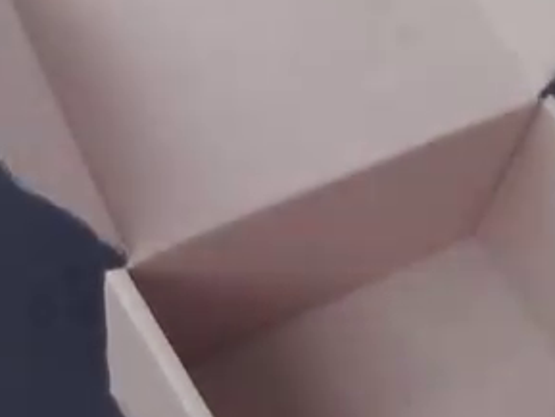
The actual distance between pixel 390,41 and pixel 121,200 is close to 11.7 cm.
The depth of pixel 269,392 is 39.3 cm.
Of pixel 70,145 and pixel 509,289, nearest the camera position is pixel 70,145.
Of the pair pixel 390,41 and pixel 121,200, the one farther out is pixel 390,41.
